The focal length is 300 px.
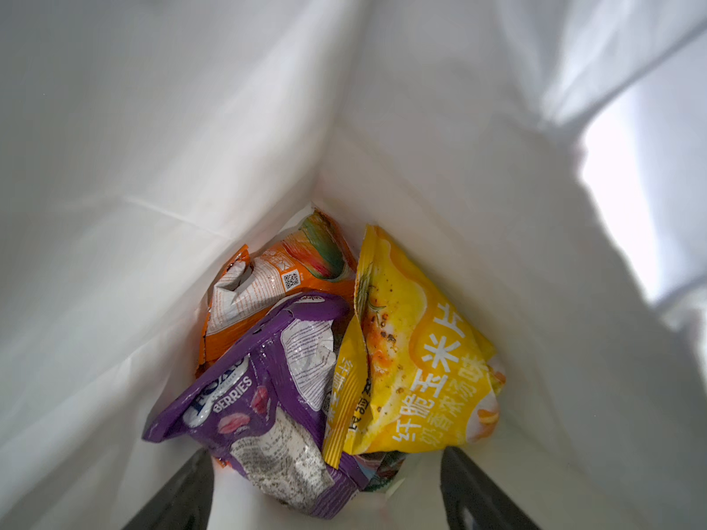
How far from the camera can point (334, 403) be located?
0.180 meters

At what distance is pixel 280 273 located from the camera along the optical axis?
208 millimetres

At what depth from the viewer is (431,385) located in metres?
0.184

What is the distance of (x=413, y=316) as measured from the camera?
7.48 inches

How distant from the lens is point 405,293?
0.193m

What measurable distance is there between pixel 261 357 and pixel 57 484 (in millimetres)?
110

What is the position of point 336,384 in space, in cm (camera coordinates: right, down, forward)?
(-1.1, 7.1, 18.2)

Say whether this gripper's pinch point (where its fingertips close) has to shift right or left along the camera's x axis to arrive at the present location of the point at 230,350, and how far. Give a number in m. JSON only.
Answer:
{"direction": "left", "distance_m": 0.064}

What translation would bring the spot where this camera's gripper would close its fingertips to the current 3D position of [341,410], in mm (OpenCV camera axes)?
(0, 29, 88)

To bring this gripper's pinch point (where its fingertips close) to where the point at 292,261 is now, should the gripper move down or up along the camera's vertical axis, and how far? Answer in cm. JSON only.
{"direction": "up", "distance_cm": 5.8}

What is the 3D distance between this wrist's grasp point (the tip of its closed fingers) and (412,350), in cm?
10.4

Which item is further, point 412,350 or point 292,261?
point 292,261

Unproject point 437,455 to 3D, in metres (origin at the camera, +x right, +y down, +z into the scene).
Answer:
(0.063, 0.137, 0.225)

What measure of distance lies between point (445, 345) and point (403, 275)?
0.048 meters

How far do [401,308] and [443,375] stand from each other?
0.150 ft

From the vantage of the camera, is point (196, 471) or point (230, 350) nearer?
point (196, 471)

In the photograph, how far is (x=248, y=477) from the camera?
170 mm

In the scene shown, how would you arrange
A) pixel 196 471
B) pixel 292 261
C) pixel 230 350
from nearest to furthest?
pixel 196 471 → pixel 230 350 → pixel 292 261

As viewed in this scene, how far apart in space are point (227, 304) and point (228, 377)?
4.8 cm

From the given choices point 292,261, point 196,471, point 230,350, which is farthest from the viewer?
point 292,261

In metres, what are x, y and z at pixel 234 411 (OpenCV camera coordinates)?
(-0.069, 0.080, 0.163)

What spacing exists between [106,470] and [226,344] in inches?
3.32

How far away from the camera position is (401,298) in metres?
0.192

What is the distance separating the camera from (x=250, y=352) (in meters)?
0.169

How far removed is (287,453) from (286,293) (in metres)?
0.094

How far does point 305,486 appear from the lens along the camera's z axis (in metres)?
0.176

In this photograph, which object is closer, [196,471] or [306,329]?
[196,471]
